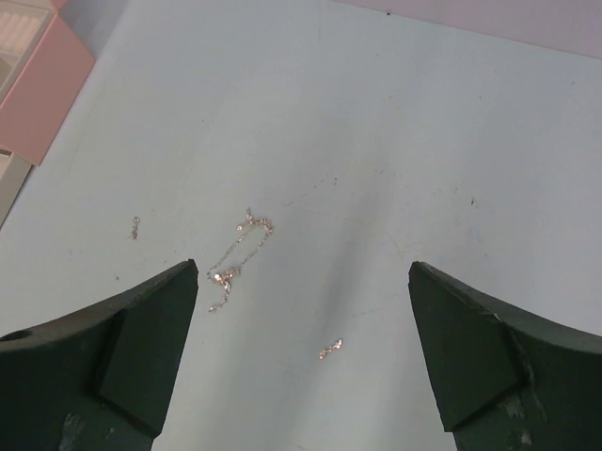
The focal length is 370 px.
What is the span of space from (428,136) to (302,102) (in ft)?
0.524

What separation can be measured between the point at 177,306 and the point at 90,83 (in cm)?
50.1

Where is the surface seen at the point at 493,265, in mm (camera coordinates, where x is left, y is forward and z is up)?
(-198, 385, -39)

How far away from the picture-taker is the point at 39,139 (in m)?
0.454

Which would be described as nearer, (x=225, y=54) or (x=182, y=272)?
(x=182, y=272)

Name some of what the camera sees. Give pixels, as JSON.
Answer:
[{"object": "thin chain", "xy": [240, 254]}]

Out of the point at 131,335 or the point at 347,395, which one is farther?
the point at 347,395

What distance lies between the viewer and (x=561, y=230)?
390mm

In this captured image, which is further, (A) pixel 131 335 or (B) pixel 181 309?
(B) pixel 181 309

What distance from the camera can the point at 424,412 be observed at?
1.145ft

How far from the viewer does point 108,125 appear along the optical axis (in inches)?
18.73

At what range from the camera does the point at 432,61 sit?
18.33 inches

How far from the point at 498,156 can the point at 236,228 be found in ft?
1.021

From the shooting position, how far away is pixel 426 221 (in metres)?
0.405

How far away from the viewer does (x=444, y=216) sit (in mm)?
404

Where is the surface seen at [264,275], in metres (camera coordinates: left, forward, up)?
(0.044, 0.400, -0.052)

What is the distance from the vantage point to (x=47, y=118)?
1.498ft

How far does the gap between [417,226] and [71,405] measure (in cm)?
37.5
